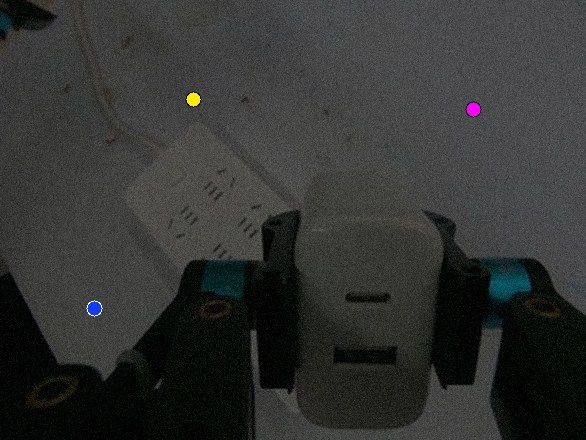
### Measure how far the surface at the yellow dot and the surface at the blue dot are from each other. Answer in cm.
20 cm

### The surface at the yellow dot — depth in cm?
36 cm

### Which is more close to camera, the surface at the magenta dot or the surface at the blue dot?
the surface at the magenta dot

